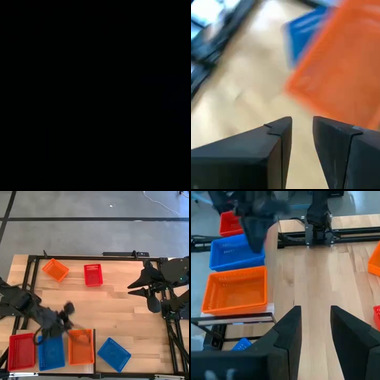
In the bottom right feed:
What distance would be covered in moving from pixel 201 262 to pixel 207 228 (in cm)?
55.5

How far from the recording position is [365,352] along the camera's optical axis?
0.055 metres

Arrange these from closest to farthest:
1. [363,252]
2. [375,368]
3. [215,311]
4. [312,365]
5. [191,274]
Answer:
[375,368], [215,311], [312,365], [363,252], [191,274]

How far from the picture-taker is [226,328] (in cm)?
60.2

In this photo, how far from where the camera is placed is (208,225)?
2158 millimetres

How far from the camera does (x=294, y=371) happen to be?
74 mm

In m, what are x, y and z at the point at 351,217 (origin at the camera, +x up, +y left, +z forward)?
(0.341, -0.330, 0.809)

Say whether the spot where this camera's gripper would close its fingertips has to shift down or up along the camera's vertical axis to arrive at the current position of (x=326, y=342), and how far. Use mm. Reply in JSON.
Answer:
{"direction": "down", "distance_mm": 162}

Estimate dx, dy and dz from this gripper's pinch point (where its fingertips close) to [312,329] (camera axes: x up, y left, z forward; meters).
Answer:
(-0.129, -0.069, 0.444)

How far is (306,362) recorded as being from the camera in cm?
50.1

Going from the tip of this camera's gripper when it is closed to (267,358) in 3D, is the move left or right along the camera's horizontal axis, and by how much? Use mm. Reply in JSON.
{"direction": "left", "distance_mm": 25}

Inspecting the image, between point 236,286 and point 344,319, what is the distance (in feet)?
1.486

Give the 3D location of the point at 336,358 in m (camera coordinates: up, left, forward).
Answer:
(-0.219, -0.153, 0.494)

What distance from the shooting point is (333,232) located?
28.29 inches

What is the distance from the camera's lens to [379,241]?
63.8 cm

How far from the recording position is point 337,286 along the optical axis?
0.622 meters

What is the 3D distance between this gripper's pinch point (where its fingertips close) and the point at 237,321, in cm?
36.9

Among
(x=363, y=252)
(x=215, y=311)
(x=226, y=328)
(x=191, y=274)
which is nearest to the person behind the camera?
(x=215, y=311)

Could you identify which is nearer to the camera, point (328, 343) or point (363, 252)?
point (328, 343)

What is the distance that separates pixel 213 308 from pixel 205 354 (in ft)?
1.445

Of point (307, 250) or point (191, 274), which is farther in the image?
point (191, 274)

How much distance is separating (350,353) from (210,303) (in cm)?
42.8

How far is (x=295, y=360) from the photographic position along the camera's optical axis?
0.248 ft

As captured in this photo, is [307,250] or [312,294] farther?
[307,250]

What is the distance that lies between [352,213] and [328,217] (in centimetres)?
154.4

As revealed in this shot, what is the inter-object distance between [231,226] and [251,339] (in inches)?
15.50

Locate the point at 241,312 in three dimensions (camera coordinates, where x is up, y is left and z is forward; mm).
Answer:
(-66, 105, 421)
